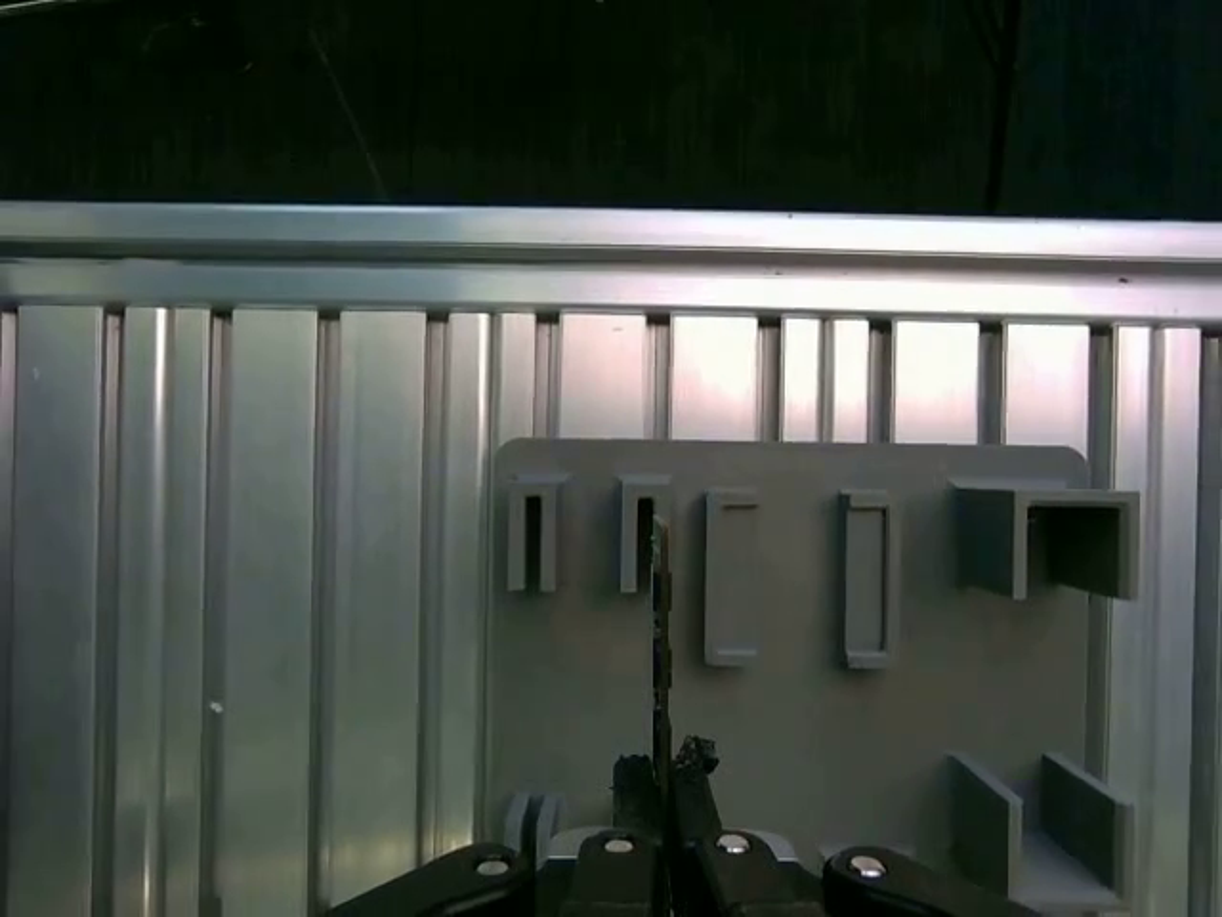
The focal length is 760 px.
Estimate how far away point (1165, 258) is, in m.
0.266
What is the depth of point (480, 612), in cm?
26.8
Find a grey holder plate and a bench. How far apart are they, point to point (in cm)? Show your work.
Grey holder plate: at (802, 746), depth: about 26.2 cm
Bench: at (251, 574), depth: about 26.9 cm
Offset in the image plane: about 20.4 cm
Depth offset = 26.9 - 26.2 = 0.7 cm
Total distance = sqrt(offset in the image plane^2 + depth offset^2) = sqrt(20.4^2 + 0.7^2) = 20.4 cm
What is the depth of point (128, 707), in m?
0.270
